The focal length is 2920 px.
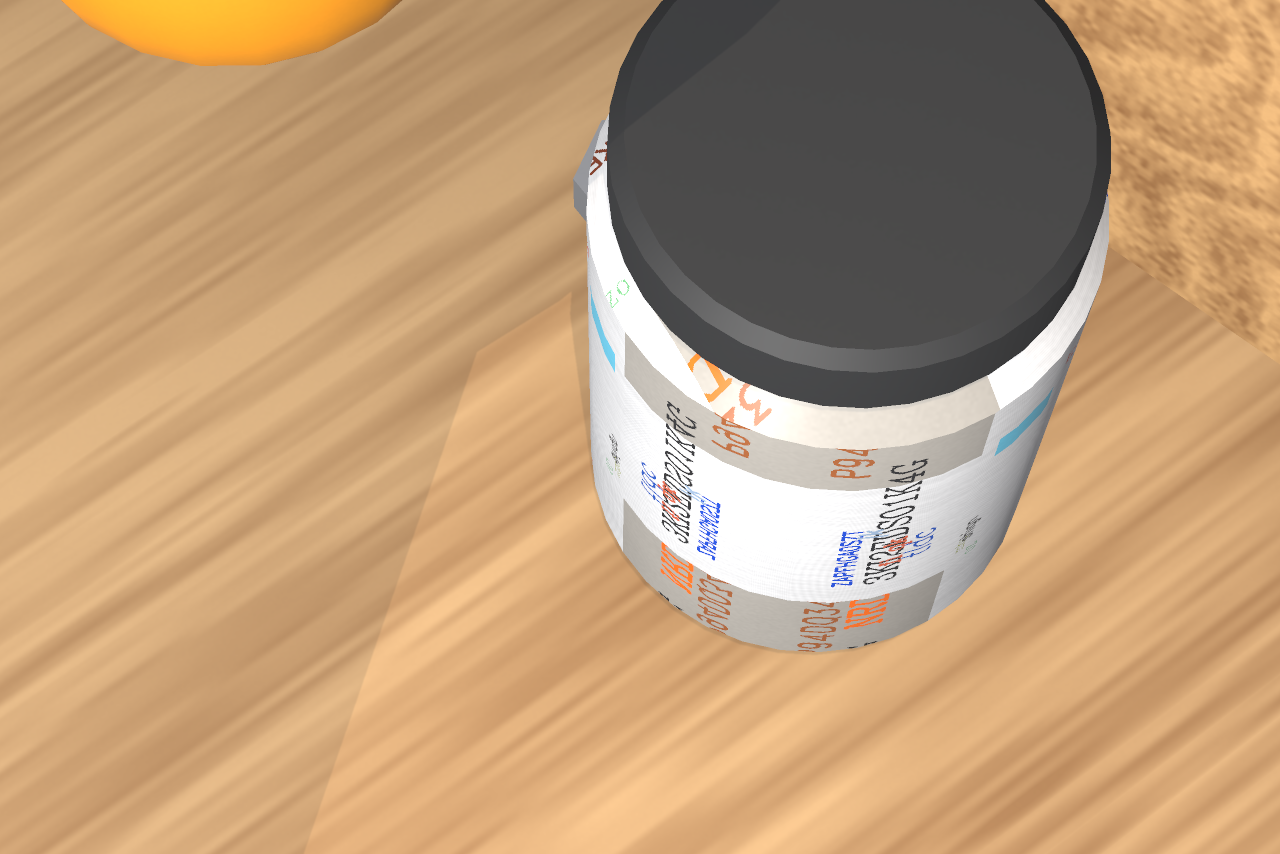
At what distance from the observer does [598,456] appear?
0.42 metres

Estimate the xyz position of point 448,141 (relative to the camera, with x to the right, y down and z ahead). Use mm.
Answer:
(-31, -46, 466)

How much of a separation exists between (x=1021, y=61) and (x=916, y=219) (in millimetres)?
25

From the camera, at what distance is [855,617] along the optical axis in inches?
16.36

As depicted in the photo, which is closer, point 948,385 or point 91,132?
point 948,385

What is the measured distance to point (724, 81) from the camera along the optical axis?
1.144ft

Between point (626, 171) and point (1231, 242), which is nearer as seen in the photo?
point (626, 171)

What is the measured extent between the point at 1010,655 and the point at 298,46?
0.14 meters

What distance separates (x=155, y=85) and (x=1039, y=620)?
16.4 cm

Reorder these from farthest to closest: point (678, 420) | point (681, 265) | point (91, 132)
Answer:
point (91, 132) > point (678, 420) > point (681, 265)

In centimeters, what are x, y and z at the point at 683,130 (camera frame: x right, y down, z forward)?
(0.5, -3.5, 34.6)

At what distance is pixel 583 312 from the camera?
45.6cm

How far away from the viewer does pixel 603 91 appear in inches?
18.50

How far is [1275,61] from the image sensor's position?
0.39 m

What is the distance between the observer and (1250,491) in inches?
17.54

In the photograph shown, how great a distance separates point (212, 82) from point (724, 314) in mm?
159

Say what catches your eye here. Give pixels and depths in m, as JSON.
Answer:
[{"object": "jar", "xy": [835, 300], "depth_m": 0.338}]

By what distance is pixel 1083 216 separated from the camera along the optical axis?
1.124 ft
